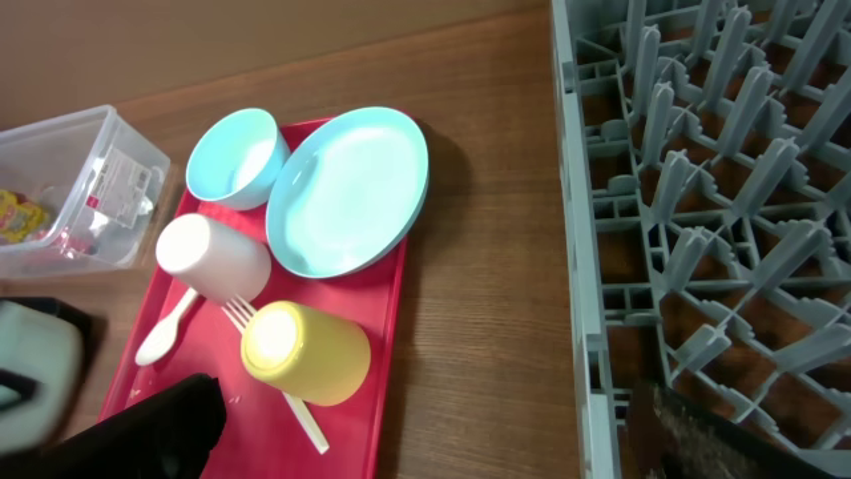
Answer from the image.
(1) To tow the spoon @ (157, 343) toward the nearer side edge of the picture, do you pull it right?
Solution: no
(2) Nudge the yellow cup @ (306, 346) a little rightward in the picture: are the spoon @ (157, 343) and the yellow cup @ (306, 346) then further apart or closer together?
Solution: further apart
